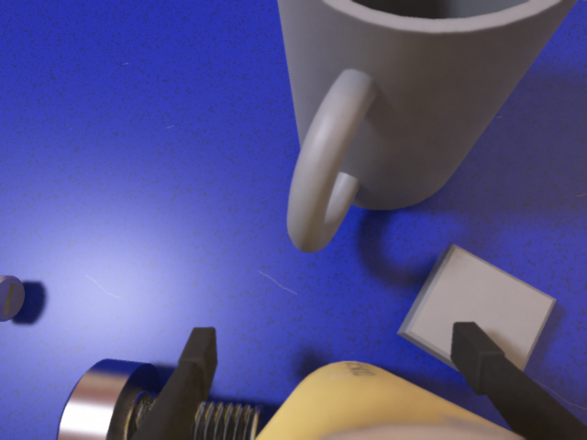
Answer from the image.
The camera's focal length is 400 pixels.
Between the bolt @ x=127, y=401 and the mug @ x=410, y=88, the greater distance from the camera belongs to the bolt.
Seen from the camera, the block @ x=479, y=302 lies at a depth of 14 centimetres.
The z-distance from the camera to the surface at x=535, y=223 is 17 centimetres.
In terms of distance to the camera, between the surface at x=455, y=77 and the surface at x=74, y=38 the larger belongs to the surface at x=74, y=38.
Ranking the surface at x=64, y=115 and the surface at x=20, y=432 by depth, the farther comes out as the surface at x=64, y=115.
The camera sees the surface at x=322, y=71 at a depth of 10 centimetres.
Seen from the camera, the surface at x=141, y=416 lies at a depth of 13 centimetres.
Straight-line distance, the bolt @ x=127, y=401 to the mug @ x=410, y=88: 13 centimetres.
